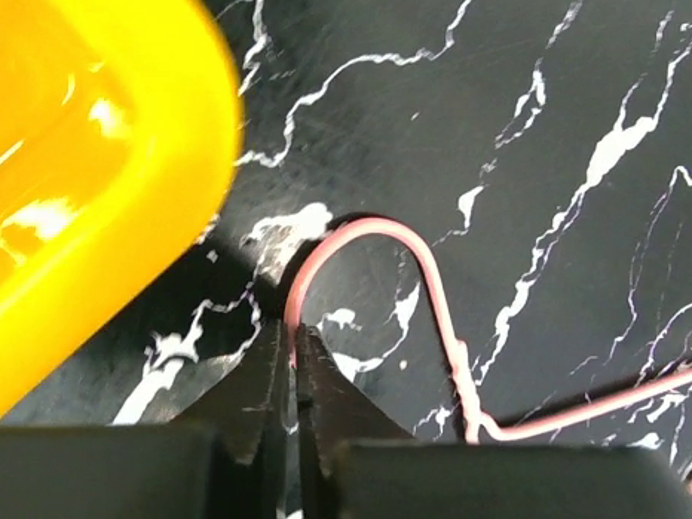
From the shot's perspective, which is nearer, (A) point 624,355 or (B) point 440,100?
(B) point 440,100

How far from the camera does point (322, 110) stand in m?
0.136

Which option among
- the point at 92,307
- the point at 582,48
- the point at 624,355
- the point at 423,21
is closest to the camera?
the point at 92,307

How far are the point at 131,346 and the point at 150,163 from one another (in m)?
0.084

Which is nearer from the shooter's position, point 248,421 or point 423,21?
point 248,421

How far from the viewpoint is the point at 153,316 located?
13.5cm

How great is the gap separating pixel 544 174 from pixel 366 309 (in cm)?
6.5

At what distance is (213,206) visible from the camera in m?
0.069

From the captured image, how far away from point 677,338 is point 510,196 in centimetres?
11.2

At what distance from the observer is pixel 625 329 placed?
215 millimetres

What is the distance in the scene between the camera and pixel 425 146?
151mm

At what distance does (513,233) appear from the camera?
175 millimetres

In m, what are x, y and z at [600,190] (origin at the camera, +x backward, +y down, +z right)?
(-0.184, -0.021, 0.078)

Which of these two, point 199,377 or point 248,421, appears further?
point 199,377

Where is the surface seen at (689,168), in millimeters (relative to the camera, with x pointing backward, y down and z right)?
(-198, -30, 113)

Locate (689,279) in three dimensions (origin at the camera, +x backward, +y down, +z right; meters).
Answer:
(-0.220, 0.007, 0.125)

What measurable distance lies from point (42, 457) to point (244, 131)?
0.106 metres

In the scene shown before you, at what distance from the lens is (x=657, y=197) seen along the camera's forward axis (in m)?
0.196

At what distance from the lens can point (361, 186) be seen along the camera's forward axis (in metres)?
0.147

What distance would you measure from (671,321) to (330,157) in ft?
0.518

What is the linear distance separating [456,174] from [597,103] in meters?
0.049

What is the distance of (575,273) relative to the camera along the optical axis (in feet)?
0.632

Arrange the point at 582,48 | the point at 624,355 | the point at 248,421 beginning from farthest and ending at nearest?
the point at 624,355 > the point at 582,48 > the point at 248,421
